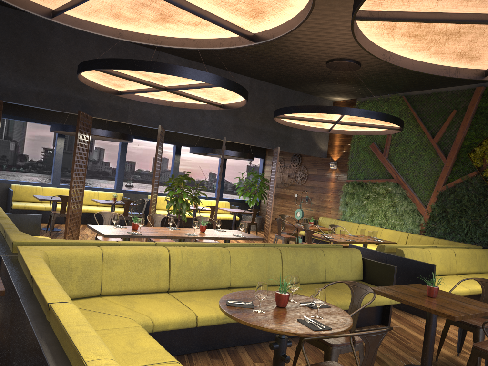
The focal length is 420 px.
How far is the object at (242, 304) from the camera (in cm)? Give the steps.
Endpoints: (226, 303), (254, 306)
Actual size ≈ 21.2 cm
Size in pixels = √((254 − 226)² + (306 − 303)²) = 28 px
Distance from the camera = focal length × actual size ÷ size in pixels = 420 × 21.2 ÷ 28 = 318.0 cm
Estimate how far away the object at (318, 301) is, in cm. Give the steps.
Endpoints: (319, 288), (317, 319)
Actual size ≈ 22.6 cm
Size in pixels = √((319 − 317)² + (319 − 288)²) = 31 px
Distance from the camera = focal length × actual size ÷ size in pixels = 420 × 22.6 ÷ 31 = 306.2 cm
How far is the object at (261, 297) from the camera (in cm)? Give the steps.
Endpoints: (262, 282), (258, 312)
Actual size ≈ 21.8 cm
Size in pixels = √((262 − 258)² + (312 − 282)²) = 30 px
Distance from the camera = focal length × actual size ÷ size in pixels = 420 × 21.8 ÷ 30 = 305.2 cm
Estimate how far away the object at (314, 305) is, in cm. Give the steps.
Endpoints: (299, 303), (330, 307)
Actual size ≈ 24.9 cm
Size in pixels = √((330 − 299)² + (307 − 303)²) = 31 px
Distance from the camera = focal length × actual size ÷ size in pixels = 420 × 24.9 ÷ 31 = 337.4 cm
